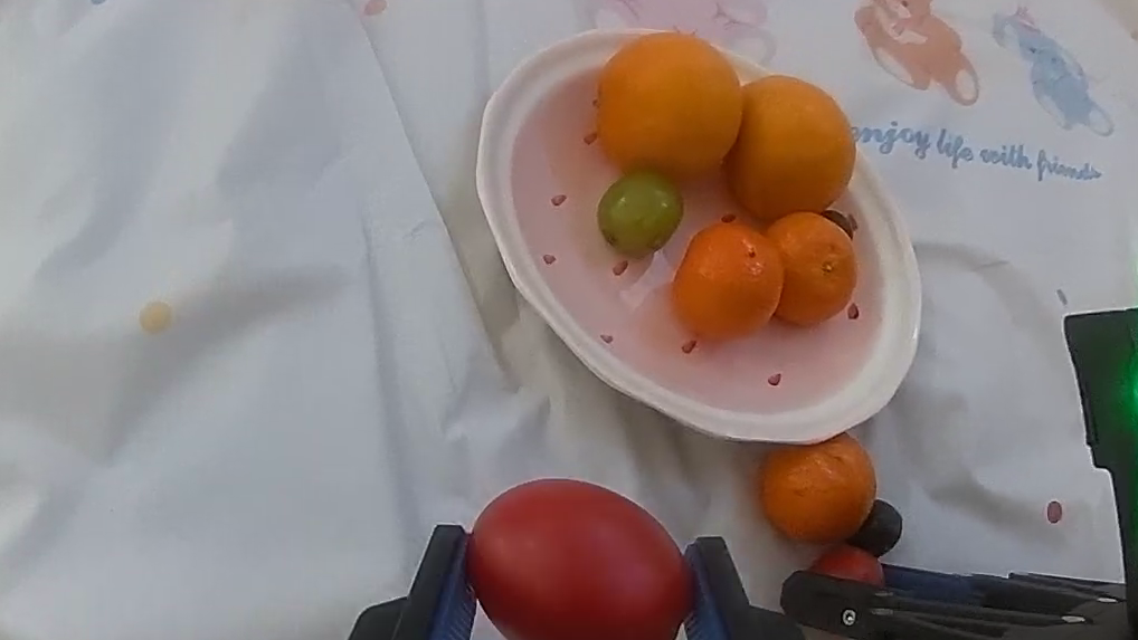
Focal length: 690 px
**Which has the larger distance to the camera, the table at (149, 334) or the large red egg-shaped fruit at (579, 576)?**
the table

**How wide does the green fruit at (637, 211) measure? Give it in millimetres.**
30 millimeters

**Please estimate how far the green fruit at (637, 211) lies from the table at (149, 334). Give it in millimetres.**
175 millimeters

